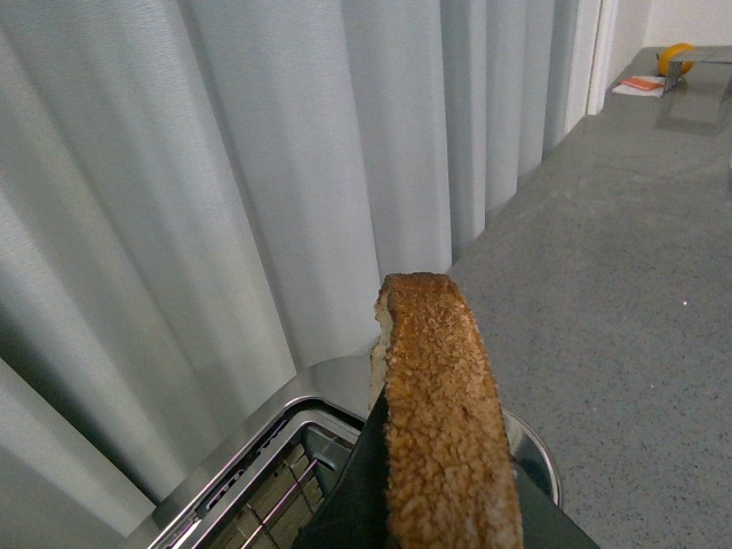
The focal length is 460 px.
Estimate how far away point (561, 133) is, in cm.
87.9
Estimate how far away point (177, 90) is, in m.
0.269
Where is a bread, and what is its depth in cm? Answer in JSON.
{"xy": [451, 494], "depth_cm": 6.2}
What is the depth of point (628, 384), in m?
0.429
